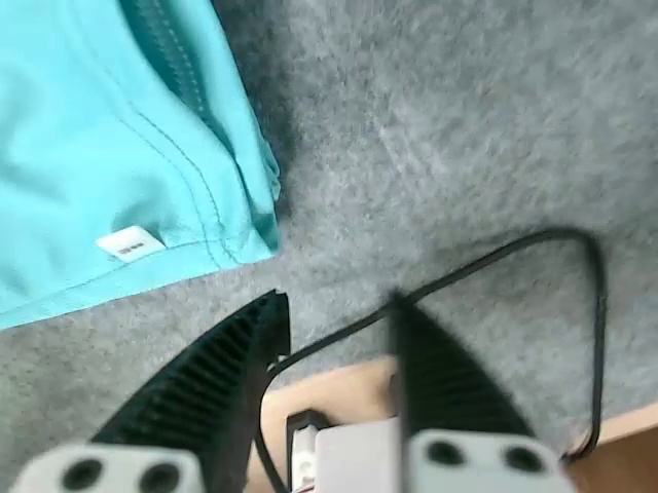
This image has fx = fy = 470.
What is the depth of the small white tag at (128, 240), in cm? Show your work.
Real size ~ 1.2 cm
Edge pixels: (124, 228), (136, 259)
Apparent size = sqrt((136 - 124)**2 + (259 - 228)**2) = 33 px
Depth = focal length * real size / apparent size = 470 * 1.2 / 33 = 17.1 cm
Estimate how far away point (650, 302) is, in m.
0.174
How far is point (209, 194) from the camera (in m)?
0.149
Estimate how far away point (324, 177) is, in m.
0.162
